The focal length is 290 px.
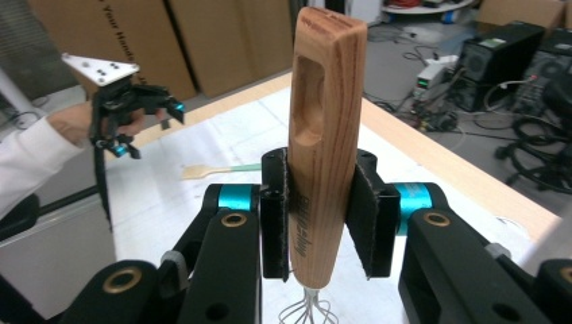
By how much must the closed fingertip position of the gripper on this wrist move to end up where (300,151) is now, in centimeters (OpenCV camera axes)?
(-0.5, -0.9, -2.5)

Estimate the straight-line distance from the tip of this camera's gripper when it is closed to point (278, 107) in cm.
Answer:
60.2

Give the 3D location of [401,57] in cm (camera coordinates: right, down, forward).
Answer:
(84.6, -76.5, 215.2)

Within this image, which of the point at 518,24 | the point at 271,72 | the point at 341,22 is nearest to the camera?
the point at 341,22

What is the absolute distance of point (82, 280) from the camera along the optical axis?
3.723 feet

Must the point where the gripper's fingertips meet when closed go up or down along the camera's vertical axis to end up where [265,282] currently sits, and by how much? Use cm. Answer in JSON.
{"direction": "down", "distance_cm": 15.6}

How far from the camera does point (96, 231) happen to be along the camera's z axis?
129.5 centimetres

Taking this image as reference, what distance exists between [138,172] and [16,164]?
18.6 cm

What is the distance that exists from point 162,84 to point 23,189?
1593mm

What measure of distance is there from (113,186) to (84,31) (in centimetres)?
145.4

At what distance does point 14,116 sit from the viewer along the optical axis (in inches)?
76.72

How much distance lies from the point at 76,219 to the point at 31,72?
151.3 cm

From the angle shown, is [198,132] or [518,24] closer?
[198,132]

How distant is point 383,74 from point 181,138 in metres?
1.718

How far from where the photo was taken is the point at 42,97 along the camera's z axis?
2184 millimetres

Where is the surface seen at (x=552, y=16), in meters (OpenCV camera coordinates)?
(1.657, -0.900, 1.823)

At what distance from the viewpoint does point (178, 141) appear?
2.132ft

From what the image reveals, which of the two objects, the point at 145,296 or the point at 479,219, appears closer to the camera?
the point at 145,296

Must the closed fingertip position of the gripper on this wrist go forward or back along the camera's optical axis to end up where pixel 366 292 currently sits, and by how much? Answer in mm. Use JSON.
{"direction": "forward", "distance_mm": 254}

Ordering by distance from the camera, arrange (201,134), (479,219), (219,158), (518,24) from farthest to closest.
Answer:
(518,24) → (201,134) → (219,158) → (479,219)

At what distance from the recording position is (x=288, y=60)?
2.184 m

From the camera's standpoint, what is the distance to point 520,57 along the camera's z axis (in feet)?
4.654

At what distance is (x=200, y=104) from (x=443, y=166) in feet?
5.790

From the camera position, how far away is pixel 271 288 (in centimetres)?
38.6

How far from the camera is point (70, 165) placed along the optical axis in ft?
5.406

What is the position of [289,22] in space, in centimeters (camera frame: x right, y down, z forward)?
(2.1, -96.6, 203.2)

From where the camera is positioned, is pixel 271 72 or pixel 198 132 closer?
pixel 198 132
